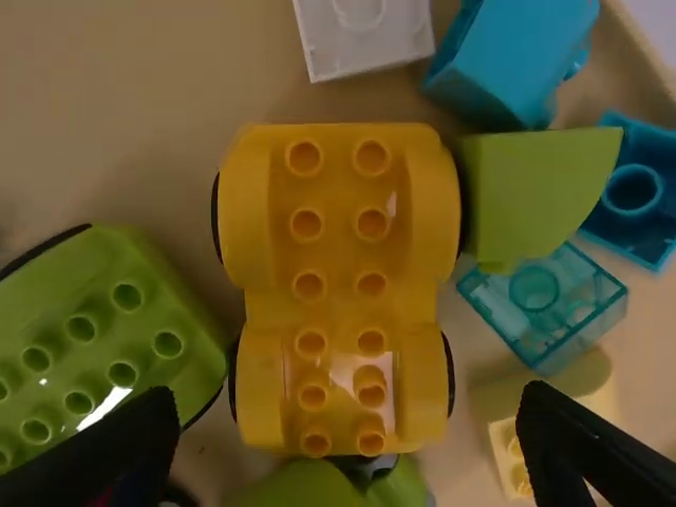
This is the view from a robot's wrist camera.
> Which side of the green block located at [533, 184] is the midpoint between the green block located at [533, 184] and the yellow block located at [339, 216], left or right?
Left.
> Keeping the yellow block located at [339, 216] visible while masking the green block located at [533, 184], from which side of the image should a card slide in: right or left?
Right.
